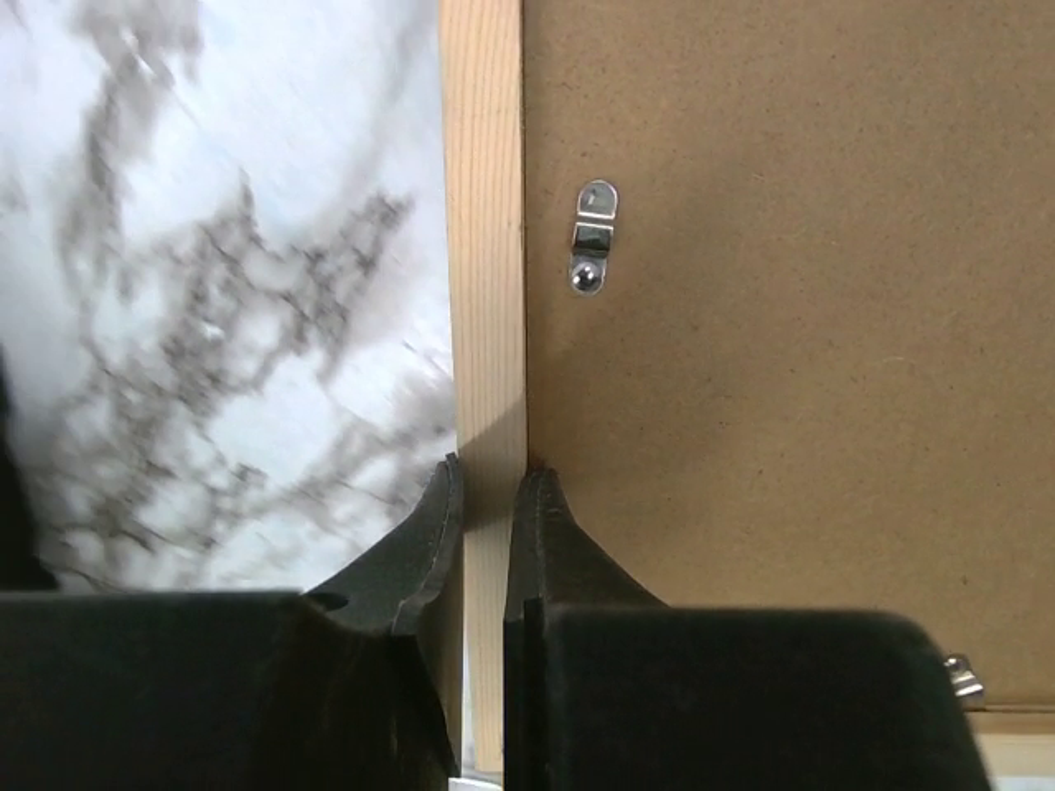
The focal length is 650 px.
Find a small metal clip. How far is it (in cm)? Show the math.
Location: (599, 198)
Opposite edges: (584, 294), (600, 180)
Span in pixels = sqrt((600 - 584)^2 + (294 - 180)^2) = 115 px
Real span ≈ 2.5 cm
Depth = focal length * real span / span in pixels = 650 * 2.5 / 115 = 14.1 cm
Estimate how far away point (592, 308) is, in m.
0.15
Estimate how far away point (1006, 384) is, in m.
0.15
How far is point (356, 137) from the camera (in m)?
0.20
